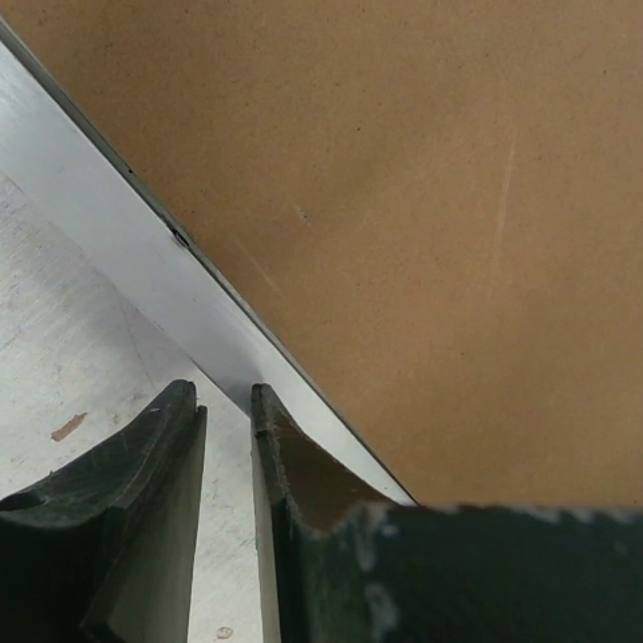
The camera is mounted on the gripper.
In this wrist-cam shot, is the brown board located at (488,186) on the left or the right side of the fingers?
Right.

